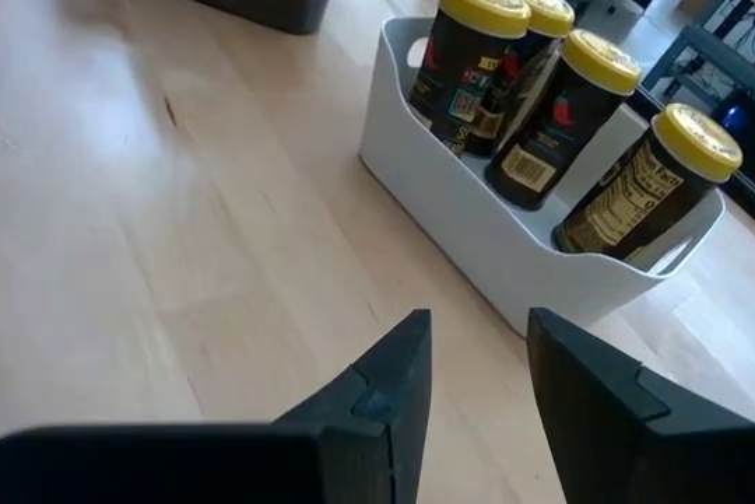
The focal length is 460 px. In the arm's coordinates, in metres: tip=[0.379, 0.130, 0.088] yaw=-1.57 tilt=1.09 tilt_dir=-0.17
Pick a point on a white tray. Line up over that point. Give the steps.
White tray: pixel (492, 237)
Where the gripper would land: (386, 454)
Error right in the image ~ 0.039 m
Error up in the image ~ 0.099 m
Image right, in the arm's axes = (cos(yaw), sin(yaw)) = (cos(-1.57), sin(-1.57)) = (0.001, -1.000)
Image up, in the arm's axes = (-sin(yaw), cos(yaw)) = (1.000, 0.001)
Move = error right * image right + error up * image up = 0.039 * (0.001, -1.000) + 0.099 * (1.000, 0.001) = (0.099, -0.039) m
Target = tip + move = (0.379, 0.130) + (0.099, -0.039) = (0.478, 0.091) m
Length of the move = sqrt(0.099**2 + (-0.039)**2) = 0.106 m
Lined up to begin with (within 0.02 m)? 0.106 >= 0.02, so no
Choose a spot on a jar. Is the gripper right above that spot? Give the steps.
Jar: pixel (685, 156)
Where the gripper would land: (386, 454)
Error right in the image ~ 0.119 m
Error up in the image ~ 0.126 m
Image right, in the arm's axes = (cos(yaw), sin(yaw)) = (cos(-1.57), sin(-1.57)) = (0.001, -1.000)
Image up, in the arm's axes = (-sin(yaw), cos(yaw)) = (1.000, 0.001)
Move = error right * image right + error up * image up = 0.119 * (0.001, -1.000) + 0.126 * (1.000, 0.001) = (0.126, -0.119) m
Target = tip + move = (0.379, 0.130) + (0.126, -0.119) = (0.505, 0.011) m
Length of the move = sqrt(0.126**2 + (-0.119)**2) = 0.173 m
Lined up (within 0.02 m)? 0.173 >= 0.02, so no
